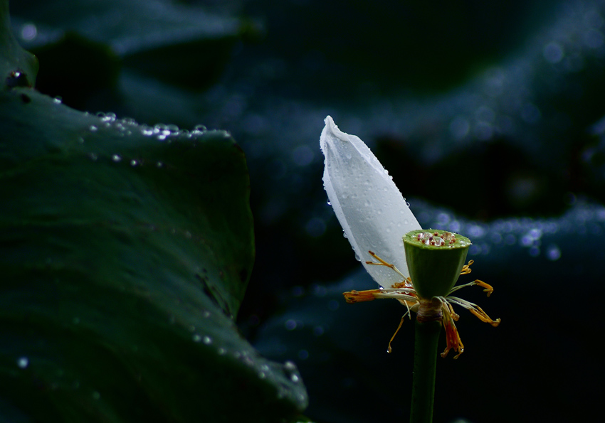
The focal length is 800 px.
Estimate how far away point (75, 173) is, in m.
0.353
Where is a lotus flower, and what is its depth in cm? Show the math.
Location: (386, 237)
Edge pixels: (322, 131), (463, 348)
Span in pixels = sqrt((463 - 322)^2 + (348 - 131)^2) = 259 px
True span: about 11.7 cm
Distance = focal length * true span / span in pixels = 800 * 11.7 / 259 = 36.1 cm
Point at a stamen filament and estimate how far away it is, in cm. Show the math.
Location: (384, 264)
Edge pixels: (368, 252), (406, 276)
Span in pixels = sqrt((406 - 368)^2 + (276 - 252)^2) = 45 px
True span: about 2.0 cm
Distance = focal length * true span / span in pixels = 800 * 2.0 / 45 = 35.6 cm
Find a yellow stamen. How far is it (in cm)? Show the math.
Location: (451, 335)
Edge pixels: (444, 304), (455, 358)
Span in pixels = sqrt((455 - 444)^2 + (358 - 304)^2) = 55 px
True span: about 2.4 cm
Distance = focal length * true span / span in pixels = 800 * 2.4 / 55 = 34.9 cm
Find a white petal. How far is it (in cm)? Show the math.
Location: (366, 202)
Edge pixels: (328, 116), (399, 281)
Span in pixels = sqrt((399 - 328)^2 + (281 - 116)^2) = 180 px
True span: about 8.2 cm
Distance = focal length * true span / span in pixels = 800 * 8.2 / 180 = 36.4 cm
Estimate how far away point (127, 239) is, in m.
0.342
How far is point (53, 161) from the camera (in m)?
0.354
